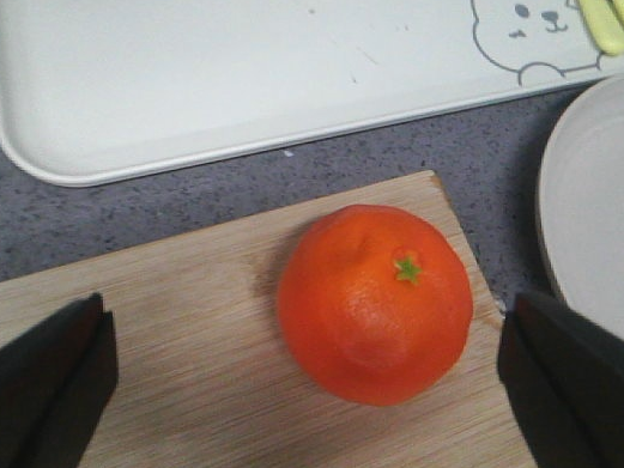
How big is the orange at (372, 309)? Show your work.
True size ≈ 6.9 cm
Opposite edges: (331, 392), (419, 218)
Size in the image = √((419 - 331)² + (392 - 218)²) = 195 px
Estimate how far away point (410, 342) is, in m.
0.19
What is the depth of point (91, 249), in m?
0.24
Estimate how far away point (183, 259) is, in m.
0.24
